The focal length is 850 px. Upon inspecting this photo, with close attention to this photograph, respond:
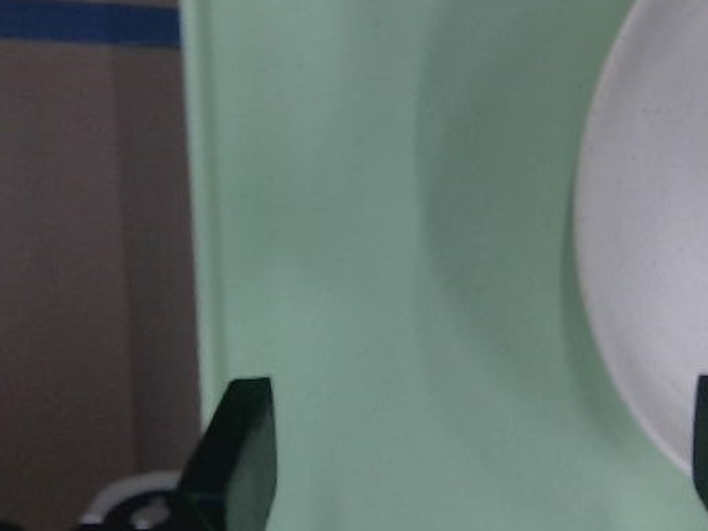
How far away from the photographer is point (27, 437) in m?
0.225

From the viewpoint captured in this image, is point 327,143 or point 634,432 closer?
point 327,143

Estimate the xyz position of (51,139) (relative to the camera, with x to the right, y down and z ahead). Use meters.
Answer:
(-0.073, -0.031, 0.211)

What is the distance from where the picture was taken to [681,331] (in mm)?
252

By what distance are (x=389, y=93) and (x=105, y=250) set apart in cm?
8.3

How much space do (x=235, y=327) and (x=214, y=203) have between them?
0.111 feet

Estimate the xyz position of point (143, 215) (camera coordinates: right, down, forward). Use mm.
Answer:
(-53, -13, 219)

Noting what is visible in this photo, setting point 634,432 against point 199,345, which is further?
point 634,432

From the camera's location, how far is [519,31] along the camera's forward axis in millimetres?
225

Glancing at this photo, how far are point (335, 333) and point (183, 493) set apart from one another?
4.74 inches

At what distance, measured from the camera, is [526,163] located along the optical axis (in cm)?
23.3

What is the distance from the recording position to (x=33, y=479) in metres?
0.228

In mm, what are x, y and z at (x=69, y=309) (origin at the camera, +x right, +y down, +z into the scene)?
(-71, 11, 220)

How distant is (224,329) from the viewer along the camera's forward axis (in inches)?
9.00

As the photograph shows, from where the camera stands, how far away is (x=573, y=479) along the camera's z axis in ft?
0.844

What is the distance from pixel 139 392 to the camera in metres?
0.228

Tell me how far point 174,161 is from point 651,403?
0.489 feet

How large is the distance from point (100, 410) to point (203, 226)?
0.055 meters

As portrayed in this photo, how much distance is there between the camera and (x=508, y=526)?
0.841 feet

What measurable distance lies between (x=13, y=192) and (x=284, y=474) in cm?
10.2
